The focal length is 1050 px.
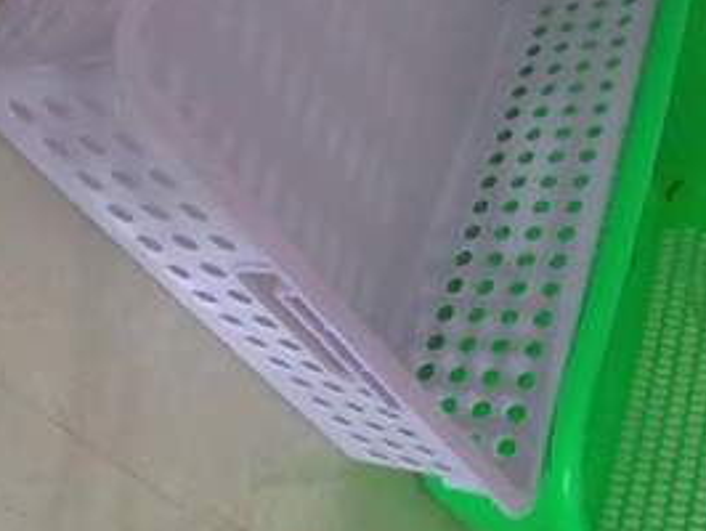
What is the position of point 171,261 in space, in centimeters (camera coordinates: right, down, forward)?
(-5.6, -0.2, 32.3)

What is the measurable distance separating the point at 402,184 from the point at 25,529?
0.231 m

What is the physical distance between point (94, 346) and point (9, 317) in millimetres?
33

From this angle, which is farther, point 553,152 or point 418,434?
point 553,152

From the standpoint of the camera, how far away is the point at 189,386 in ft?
1.199

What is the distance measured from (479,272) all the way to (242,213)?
8.67 inches

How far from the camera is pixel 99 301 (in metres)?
0.332

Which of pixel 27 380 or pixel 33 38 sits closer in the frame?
pixel 33 38

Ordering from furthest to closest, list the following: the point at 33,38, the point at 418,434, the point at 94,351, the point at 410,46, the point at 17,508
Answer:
the point at 410,46
the point at 418,434
the point at 94,351
the point at 17,508
the point at 33,38

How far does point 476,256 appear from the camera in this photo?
0.472 metres

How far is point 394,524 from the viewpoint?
469 mm

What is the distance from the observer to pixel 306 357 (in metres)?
0.351

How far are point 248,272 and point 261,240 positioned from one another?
0.123 feet

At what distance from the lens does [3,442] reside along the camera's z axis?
0.996ft

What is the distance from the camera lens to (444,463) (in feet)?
1.291

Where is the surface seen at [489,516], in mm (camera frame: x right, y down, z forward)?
(58, 105, 447)

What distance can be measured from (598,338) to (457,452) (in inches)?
3.71

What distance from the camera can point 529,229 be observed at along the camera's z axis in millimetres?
468

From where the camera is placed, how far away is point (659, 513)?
61.3cm

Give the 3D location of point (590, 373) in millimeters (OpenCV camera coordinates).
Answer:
(92, 41, 408)

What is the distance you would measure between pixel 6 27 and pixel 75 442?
127mm

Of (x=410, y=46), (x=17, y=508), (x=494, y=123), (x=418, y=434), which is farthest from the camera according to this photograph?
(x=494, y=123)

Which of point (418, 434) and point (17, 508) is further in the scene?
point (418, 434)
